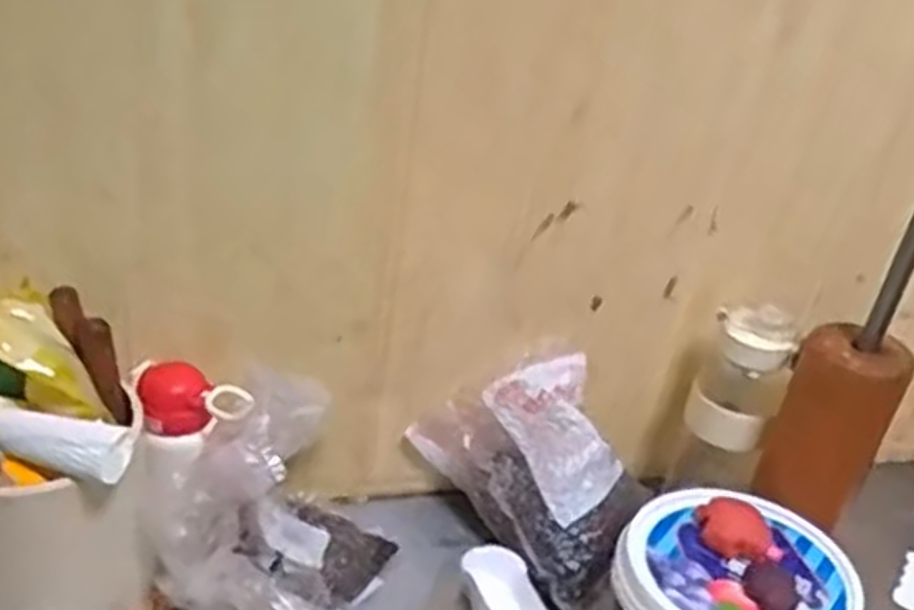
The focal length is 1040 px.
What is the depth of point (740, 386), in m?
1.023
